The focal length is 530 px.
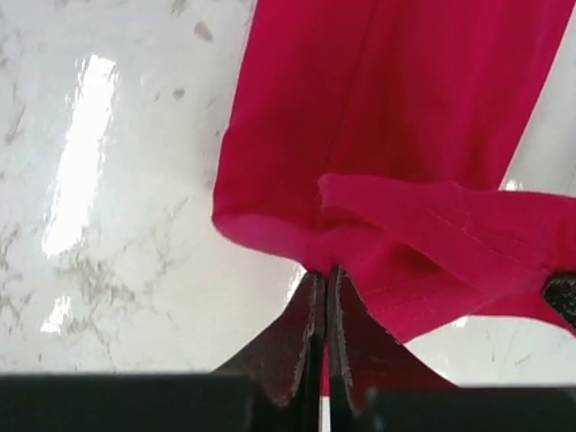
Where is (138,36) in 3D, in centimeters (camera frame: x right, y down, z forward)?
(-7.3, -8.8, 26.5)

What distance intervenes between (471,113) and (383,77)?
0.185 ft

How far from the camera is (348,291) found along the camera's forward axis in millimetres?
122

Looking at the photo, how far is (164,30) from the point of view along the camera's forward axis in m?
0.266

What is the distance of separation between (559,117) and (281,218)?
0.595 feet

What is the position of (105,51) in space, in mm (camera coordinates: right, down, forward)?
(-89, -80, 264)

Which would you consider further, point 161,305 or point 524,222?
point 161,305

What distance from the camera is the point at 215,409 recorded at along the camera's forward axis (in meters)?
0.034

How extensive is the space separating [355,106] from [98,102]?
0.130 meters

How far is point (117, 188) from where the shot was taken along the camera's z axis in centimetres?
27.9

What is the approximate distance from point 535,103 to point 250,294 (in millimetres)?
199

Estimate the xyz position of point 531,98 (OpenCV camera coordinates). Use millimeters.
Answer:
(141, -68, 294)

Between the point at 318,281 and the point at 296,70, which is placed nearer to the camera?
the point at 318,281

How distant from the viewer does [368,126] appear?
0.930ft

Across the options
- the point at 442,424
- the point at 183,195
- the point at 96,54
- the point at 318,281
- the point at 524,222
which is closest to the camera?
the point at 442,424

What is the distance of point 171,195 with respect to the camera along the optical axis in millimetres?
284

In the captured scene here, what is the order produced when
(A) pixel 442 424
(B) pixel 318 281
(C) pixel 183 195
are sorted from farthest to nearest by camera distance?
(C) pixel 183 195 → (B) pixel 318 281 → (A) pixel 442 424

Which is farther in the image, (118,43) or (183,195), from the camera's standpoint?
(183,195)

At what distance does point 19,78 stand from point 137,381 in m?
0.266

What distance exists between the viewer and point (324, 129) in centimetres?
28.2

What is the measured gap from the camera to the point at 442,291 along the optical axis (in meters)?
0.195

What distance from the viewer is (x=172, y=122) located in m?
0.276

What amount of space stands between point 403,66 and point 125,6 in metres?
0.143
